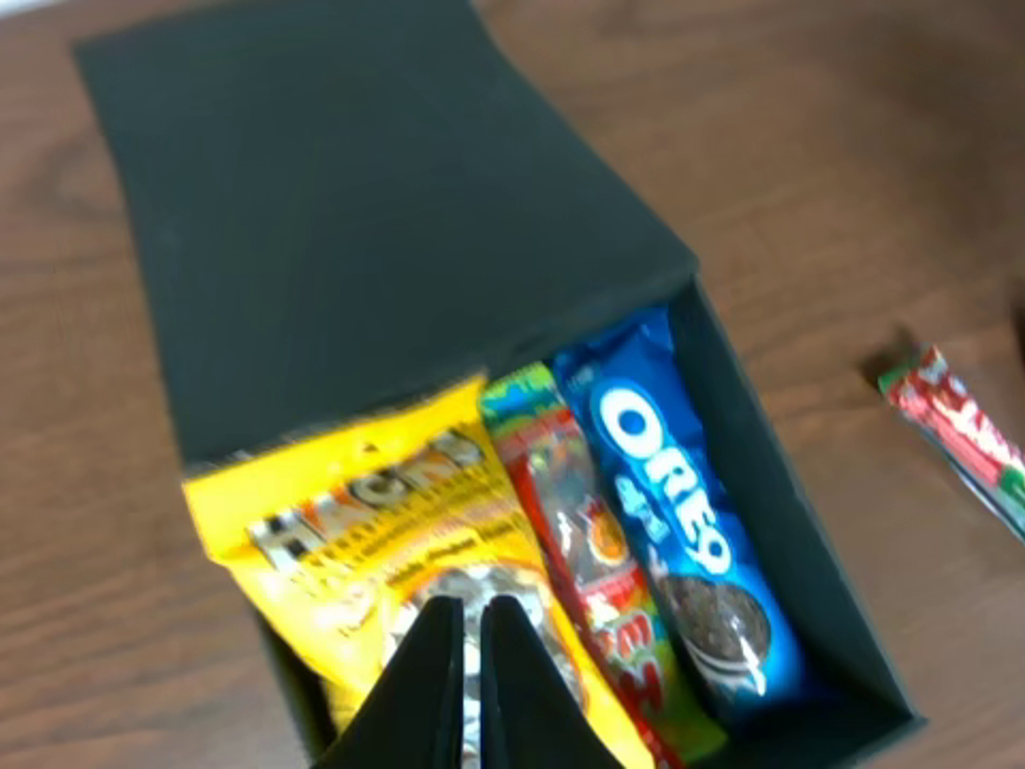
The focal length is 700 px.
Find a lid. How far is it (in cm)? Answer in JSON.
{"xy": [393, 233], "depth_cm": 28.8}
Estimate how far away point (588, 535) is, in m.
0.29
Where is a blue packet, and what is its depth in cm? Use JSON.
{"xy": [618, 374], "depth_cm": 28.5}
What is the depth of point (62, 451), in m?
0.30
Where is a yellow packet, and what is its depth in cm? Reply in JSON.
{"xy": [366, 522], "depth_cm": 23.2}
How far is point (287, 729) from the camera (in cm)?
29.1
